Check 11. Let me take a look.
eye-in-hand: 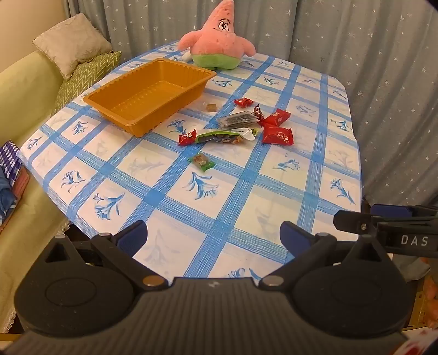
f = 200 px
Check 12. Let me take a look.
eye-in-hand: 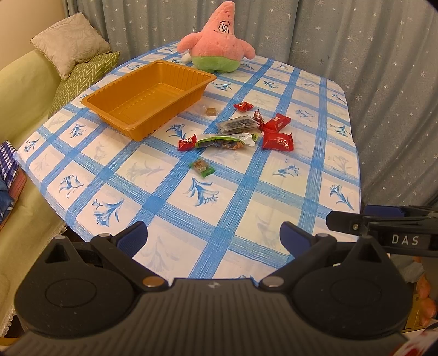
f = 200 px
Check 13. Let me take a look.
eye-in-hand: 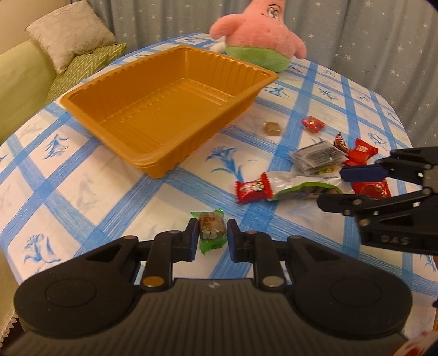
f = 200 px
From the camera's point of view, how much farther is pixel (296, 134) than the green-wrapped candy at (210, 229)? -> The depth offset of pixel (296, 134) relative to the green-wrapped candy at (210, 229) is 160 mm.
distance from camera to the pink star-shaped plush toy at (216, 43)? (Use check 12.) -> Seen from the camera, the pink star-shaped plush toy at (216, 43) lies at a depth of 507 mm.
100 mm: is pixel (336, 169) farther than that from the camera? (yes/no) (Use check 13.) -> Yes.
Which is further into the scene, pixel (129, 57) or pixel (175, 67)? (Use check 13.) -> Between pixel (129, 57) and pixel (175, 67), the greater distance from the camera belongs to pixel (129, 57).
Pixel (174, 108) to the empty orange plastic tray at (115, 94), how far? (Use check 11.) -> A string stretched from pixel (174, 108) to the empty orange plastic tray at (115, 94) would measure 179 mm.
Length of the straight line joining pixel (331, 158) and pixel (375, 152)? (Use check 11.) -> Pixel (331, 158) and pixel (375, 152) sit about 784 mm from each other.
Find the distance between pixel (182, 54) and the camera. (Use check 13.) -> The photo places pixel (182, 54) at a depth of 355 mm.
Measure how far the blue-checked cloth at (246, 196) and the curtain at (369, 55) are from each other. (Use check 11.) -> The distance separating the blue-checked cloth at (246, 196) and the curtain at (369, 55) is roughly 823 mm.
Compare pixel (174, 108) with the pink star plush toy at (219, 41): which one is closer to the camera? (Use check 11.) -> Between pixel (174, 108) and the pink star plush toy at (219, 41), the lens is nearest to pixel (174, 108).
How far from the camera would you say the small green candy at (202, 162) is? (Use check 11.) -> The depth of the small green candy at (202, 162) is 348 mm.
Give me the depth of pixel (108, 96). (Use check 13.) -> Along the camera's viewing axis, pixel (108, 96) is 275 mm out.
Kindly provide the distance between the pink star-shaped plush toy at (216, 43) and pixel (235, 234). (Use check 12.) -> The distance from the pink star-shaped plush toy at (216, 43) to pixel (235, 234) is 513 mm.
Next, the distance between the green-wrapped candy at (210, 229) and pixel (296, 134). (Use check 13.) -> From the green-wrapped candy at (210, 229) to pixel (296, 134) it is 229 mm.
